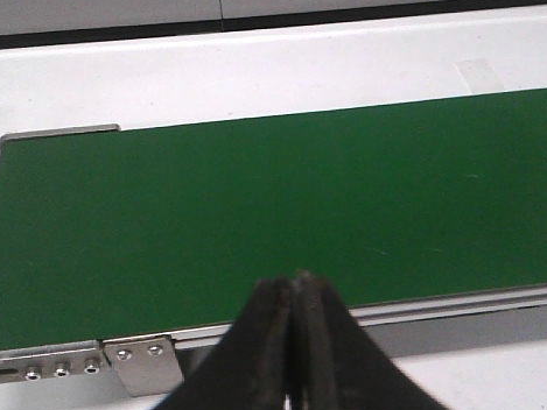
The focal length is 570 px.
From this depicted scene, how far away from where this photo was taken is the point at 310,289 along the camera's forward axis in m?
0.10

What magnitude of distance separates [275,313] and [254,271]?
8.77 inches

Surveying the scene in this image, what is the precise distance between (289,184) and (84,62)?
28.5 centimetres

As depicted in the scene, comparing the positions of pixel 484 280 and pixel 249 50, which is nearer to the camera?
pixel 484 280

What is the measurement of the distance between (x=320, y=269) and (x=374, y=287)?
3.1 cm

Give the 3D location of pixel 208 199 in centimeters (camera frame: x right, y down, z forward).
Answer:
(-3.9, -0.3, 34.6)

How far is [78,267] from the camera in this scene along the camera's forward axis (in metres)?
0.32

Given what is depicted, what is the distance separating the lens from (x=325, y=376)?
75 mm

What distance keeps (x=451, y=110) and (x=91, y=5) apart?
1.115 ft

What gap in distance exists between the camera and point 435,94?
1.632 ft

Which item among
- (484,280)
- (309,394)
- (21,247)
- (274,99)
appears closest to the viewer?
(309,394)

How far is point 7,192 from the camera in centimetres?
35.3

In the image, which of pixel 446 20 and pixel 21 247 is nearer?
pixel 21 247

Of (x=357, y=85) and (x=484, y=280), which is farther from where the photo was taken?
(x=357, y=85)

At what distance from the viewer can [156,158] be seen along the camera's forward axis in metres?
0.37

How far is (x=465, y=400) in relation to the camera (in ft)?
1.10

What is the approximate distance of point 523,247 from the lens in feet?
1.04

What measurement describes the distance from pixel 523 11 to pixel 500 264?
1.207 ft

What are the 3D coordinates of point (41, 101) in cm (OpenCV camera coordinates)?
(-20.0, -8.9, 50.1)

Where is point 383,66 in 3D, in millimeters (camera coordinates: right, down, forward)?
(101, -128, 522)

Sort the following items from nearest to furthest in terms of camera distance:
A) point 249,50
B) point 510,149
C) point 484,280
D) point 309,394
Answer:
1. point 309,394
2. point 484,280
3. point 510,149
4. point 249,50

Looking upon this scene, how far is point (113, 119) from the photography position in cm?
48.6

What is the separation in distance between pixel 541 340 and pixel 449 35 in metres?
0.31
